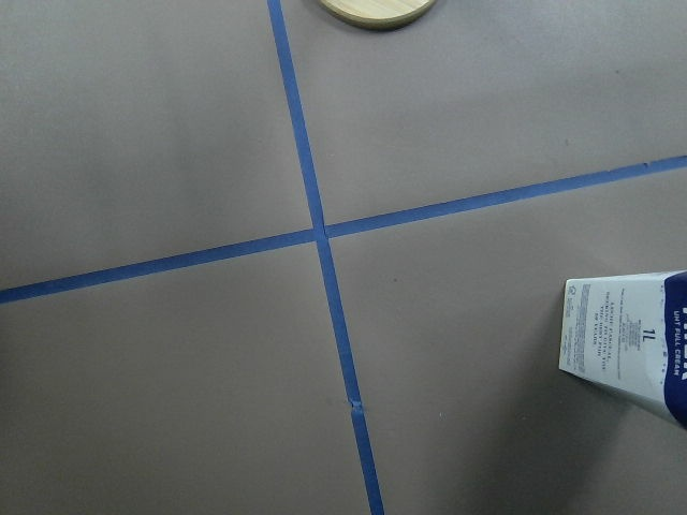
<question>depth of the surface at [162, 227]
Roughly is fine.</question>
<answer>37 centimetres, roughly.</answer>
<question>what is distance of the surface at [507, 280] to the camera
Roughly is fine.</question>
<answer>Roughly 39 centimetres from the viewpoint.</answer>
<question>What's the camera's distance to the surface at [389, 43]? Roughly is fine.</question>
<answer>It's about 39 centimetres away.</answer>
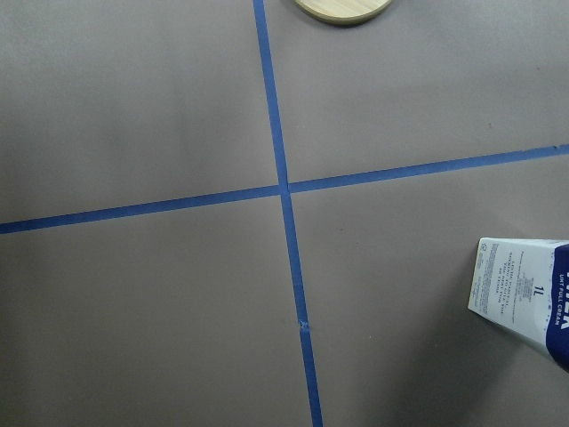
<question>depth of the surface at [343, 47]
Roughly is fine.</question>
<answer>40 centimetres, roughly.</answer>
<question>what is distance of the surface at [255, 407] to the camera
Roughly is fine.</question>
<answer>Roughly 40 centimetres from the viewpoint.</answer>
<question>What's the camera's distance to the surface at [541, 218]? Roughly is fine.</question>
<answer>It's about 40 centimetres away.</answer>
